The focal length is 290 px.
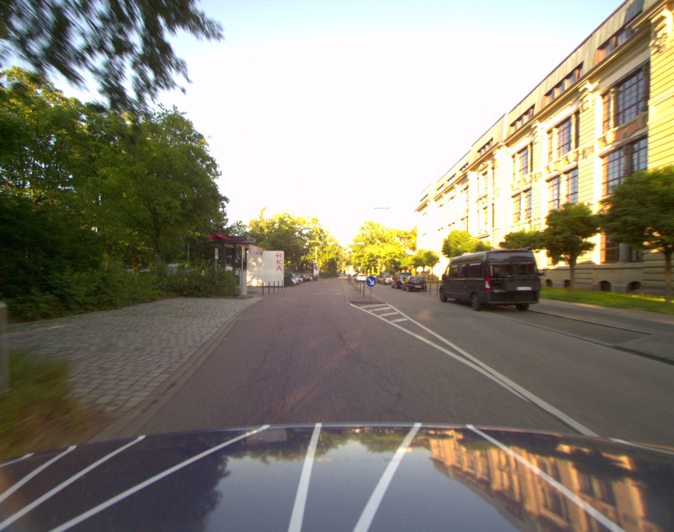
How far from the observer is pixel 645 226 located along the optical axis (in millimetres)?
12190

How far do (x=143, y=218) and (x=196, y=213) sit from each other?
338 centimetres

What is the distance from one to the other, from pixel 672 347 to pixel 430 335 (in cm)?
539

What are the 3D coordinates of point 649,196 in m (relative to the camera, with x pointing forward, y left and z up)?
(12.34, -12.08, 2.67)

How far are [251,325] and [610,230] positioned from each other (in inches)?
609

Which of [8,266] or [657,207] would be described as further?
[657,207]

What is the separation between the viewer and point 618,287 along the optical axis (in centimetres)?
2124

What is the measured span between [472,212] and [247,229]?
1585 inches

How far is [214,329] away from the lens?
8.89 m

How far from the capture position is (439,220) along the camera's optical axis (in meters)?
60.2

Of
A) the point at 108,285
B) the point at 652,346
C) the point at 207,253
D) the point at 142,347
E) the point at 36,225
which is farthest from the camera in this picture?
the point at 207,253

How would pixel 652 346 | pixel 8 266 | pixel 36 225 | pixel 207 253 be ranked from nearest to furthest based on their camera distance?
pixel 652 346
pixel 8 266
pixel 36 225
pixel 207 253

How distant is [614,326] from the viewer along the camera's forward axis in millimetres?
10151

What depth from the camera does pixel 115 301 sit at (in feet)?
38.1

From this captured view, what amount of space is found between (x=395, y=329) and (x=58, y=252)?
12.0 meters

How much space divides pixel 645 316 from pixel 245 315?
16.2 meters

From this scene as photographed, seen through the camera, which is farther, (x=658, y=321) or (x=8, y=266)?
(x=658, y=321)

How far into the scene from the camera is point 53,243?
9.51m

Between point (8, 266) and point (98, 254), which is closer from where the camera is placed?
point (8, 266)

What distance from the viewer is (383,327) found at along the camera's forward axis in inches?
362

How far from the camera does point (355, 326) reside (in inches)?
374

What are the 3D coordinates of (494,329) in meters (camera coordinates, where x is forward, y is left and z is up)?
(9.78, -5.04, -2.06)

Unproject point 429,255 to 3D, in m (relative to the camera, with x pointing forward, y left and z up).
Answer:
(44.37, -13.47, 1.45)
